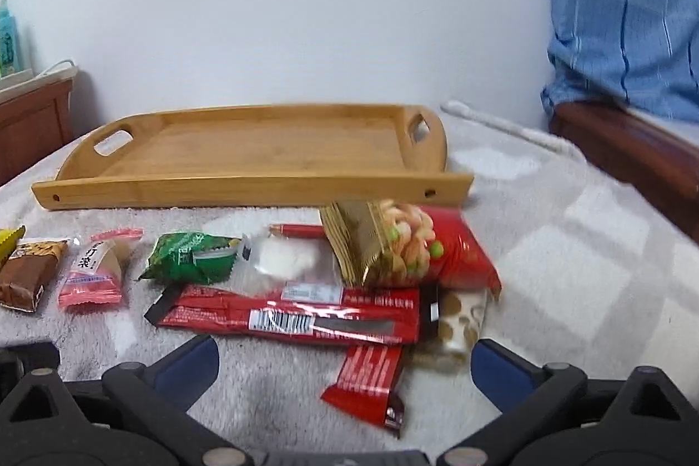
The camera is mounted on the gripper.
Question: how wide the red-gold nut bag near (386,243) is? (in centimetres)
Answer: Around 4.0 centimetres, I'd say.

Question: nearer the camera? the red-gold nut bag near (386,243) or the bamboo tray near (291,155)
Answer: The red-gold nut bag is nearer.

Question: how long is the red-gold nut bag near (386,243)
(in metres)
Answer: 0.078 metres or so.

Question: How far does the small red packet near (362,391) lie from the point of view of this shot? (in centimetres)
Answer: The small red packet near (362,391) sits about 16.5 centimetres away.

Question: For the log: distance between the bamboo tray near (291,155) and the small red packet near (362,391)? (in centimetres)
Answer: I'd say 26.4 centimetres.

